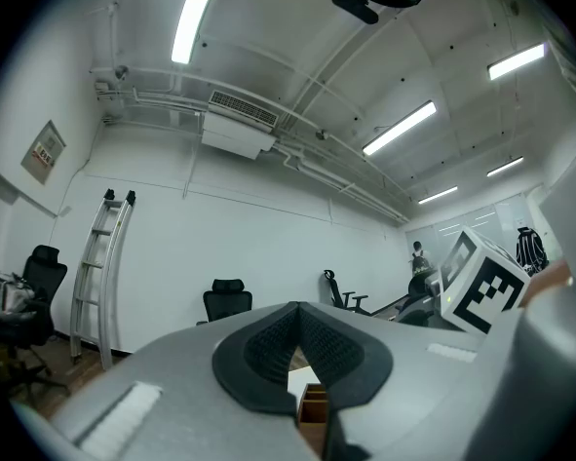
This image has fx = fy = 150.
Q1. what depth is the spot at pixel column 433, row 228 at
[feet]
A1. ~55 feet.

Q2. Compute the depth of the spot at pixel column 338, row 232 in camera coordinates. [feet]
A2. ~45 feet.

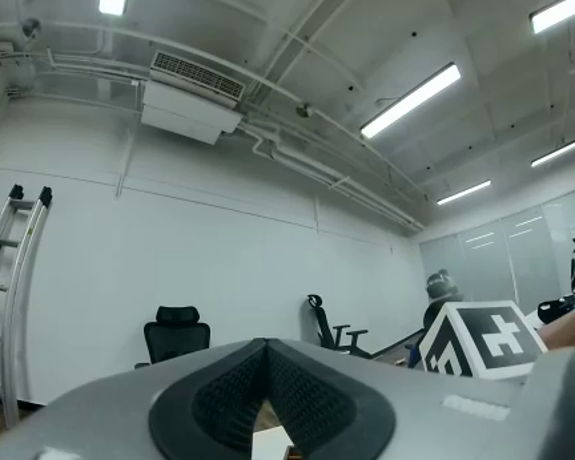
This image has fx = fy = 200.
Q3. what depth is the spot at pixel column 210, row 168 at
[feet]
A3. ~34 feet.

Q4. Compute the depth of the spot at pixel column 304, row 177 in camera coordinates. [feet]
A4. ~50 feet.

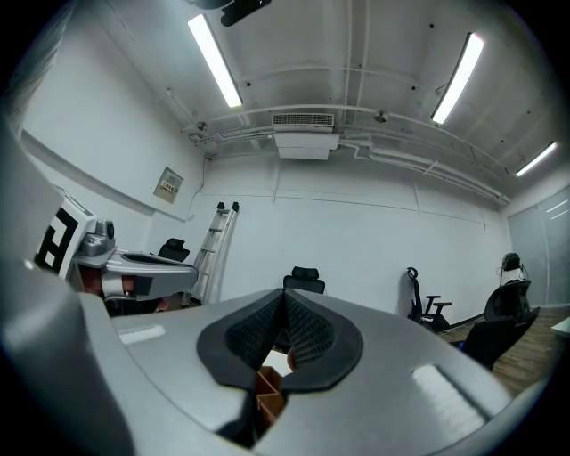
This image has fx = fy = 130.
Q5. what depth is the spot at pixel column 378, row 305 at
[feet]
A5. ~23 feet.

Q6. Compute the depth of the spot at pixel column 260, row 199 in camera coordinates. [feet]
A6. ~35 feet.

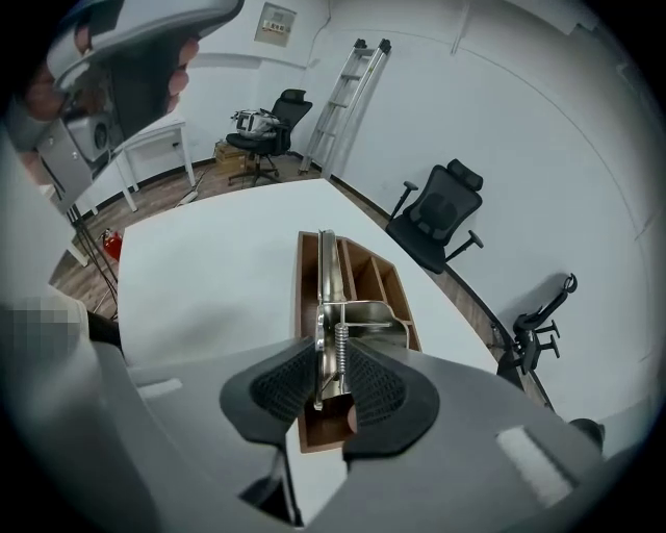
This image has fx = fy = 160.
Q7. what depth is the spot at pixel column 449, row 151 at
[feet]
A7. ~17 feet.

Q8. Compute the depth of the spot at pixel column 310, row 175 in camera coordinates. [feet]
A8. ~31 feet.

